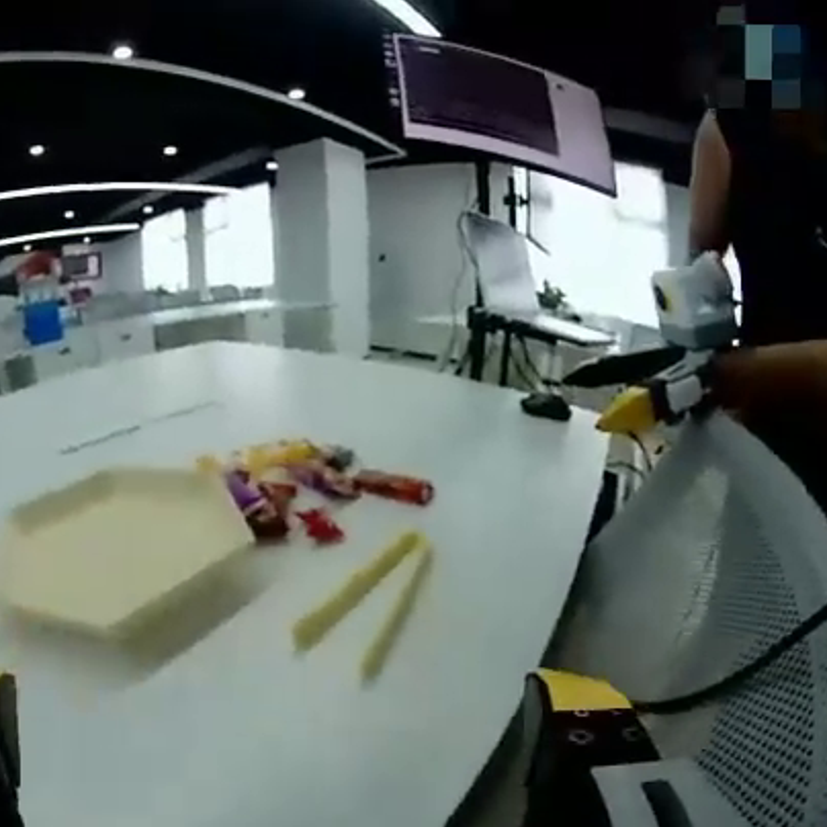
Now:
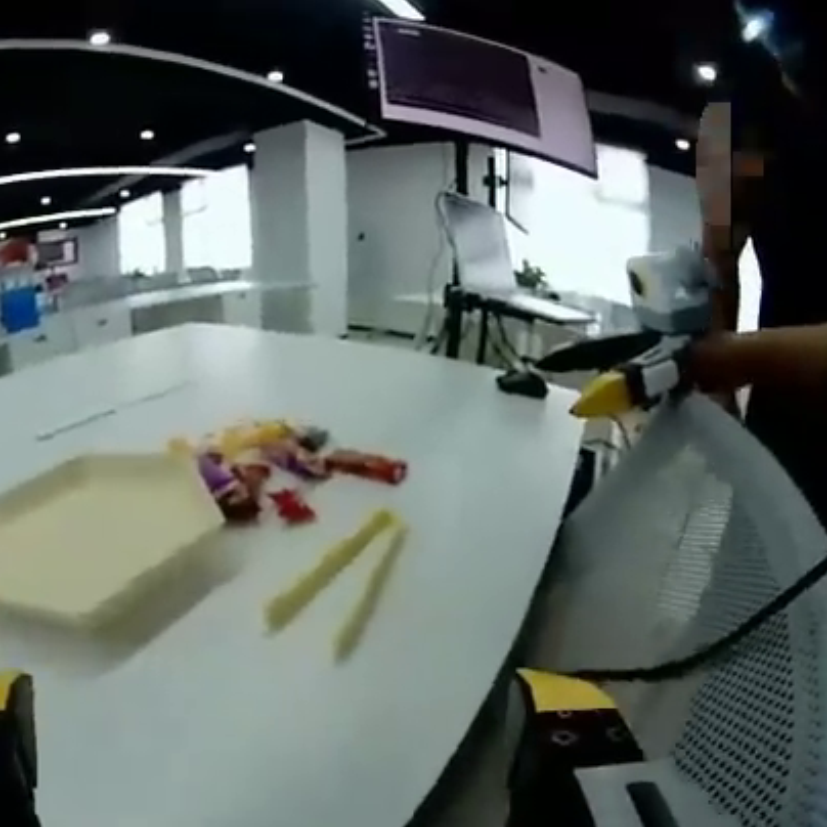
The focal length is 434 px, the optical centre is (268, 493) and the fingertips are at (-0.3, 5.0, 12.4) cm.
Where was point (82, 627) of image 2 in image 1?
[110, 639]
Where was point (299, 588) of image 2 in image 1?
[327, 608]
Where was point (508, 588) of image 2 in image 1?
[532, 613]
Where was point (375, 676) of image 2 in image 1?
[401, 698]
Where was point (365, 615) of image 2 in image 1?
[392, 637]
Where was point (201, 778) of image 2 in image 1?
[226, 794]
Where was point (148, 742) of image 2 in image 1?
[174, 755]
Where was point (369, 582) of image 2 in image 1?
[396, 604]
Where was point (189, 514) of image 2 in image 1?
[217, 531]
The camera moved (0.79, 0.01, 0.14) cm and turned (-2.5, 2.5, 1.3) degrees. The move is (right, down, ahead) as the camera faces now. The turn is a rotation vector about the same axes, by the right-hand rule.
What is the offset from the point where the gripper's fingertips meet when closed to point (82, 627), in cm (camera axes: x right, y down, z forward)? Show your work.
In image 1: (110, 639)
Lens distortion: too large to triangulate
Depth ≈ 23.1 cm
Right of the camera ≈ -11.0 cm
Down from the camera ≈ 7.9 cm
From the fingertips = (right, down, depth) - fingertips = (-11.0, 7.9, 23.1) - (-0.3, 5.0, 12.4) = (-10.7, 2.9, 10.7) cm
Is that point where the fingertips would close? no
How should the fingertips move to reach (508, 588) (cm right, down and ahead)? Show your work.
In image 1: (532, 613)
Lens distortion: too large to triangulate
Depth ≈ 25.8 cm
Right of the camera ≈ 16.4 cm
Down from the camera ≈ 6.5 cm
From the fingertips = (right, down, depth) - fingertips = (16.4, 6.5, 25.8) - (-0.3, 5.0, 12.4) = (16.7, 1.5, 13.4) cm
Is that point where the fingertips would close? no
